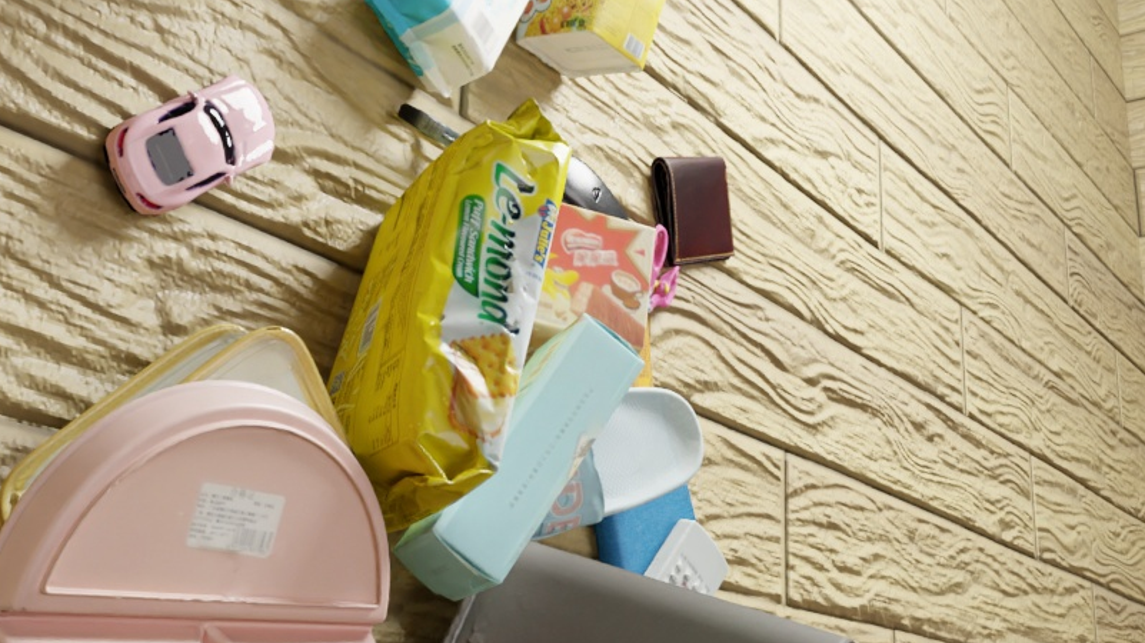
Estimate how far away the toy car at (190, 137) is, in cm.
71.9
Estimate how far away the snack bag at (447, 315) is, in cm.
76.1
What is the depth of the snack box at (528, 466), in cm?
77.3
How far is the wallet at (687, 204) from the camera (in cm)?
116.0
